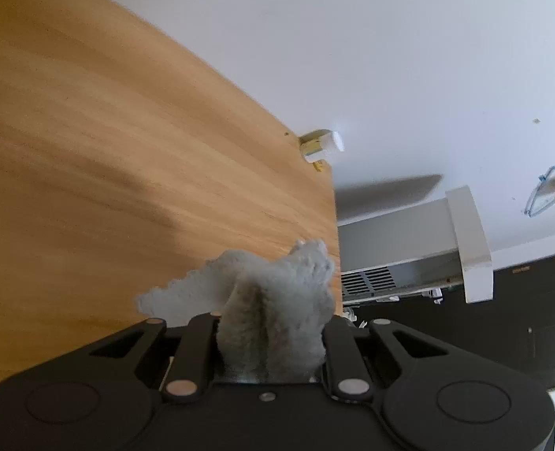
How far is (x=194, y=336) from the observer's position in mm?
80

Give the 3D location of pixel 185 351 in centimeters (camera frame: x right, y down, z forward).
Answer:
(-2.4, 3.3, 7.1)

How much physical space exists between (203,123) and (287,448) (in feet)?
1.12

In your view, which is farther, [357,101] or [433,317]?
[433,317]

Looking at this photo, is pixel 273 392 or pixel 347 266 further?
pixel 347 266

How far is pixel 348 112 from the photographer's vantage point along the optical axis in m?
0.46

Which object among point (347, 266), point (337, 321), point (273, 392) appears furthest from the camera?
point (347, 266)

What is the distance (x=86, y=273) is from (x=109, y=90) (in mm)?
171

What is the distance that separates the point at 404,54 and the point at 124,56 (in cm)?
35.5

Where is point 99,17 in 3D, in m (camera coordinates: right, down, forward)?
(-0.192, -0.228, 0.219)

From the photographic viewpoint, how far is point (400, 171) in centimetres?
64.2

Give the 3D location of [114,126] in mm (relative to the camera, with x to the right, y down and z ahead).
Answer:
(-148, -91, 229)

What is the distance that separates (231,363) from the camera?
0.264ft

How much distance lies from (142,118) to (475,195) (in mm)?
876

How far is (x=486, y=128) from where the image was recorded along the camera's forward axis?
0.46 m

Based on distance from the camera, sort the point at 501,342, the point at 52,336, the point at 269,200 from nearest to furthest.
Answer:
the point at 52,336, the point at 269,200, the point at 501,342

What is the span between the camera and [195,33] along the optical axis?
0.31m

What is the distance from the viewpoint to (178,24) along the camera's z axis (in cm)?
28.9

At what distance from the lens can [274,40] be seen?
0.33 m

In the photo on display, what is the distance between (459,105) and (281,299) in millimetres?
518

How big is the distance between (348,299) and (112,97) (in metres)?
0.68

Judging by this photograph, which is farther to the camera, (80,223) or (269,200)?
(269,200)

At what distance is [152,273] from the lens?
0.23 metres
